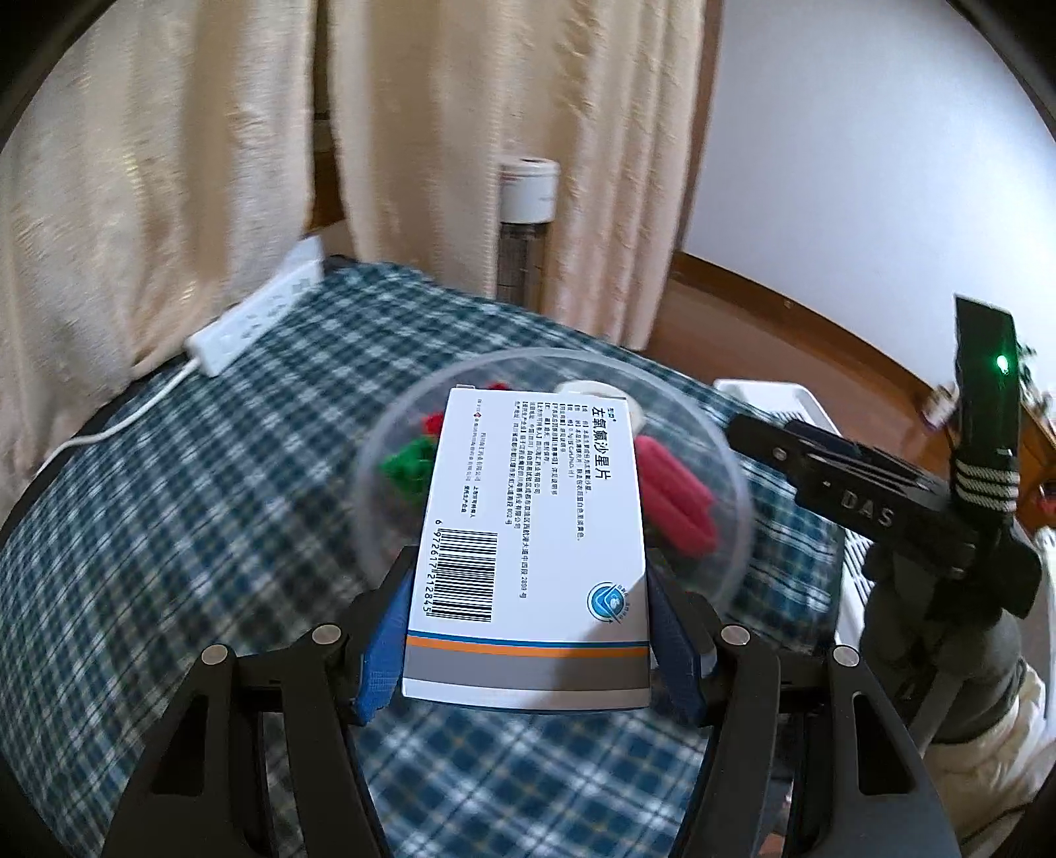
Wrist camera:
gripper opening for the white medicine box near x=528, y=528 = 6.2 cm
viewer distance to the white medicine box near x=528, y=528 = 11.1 cm
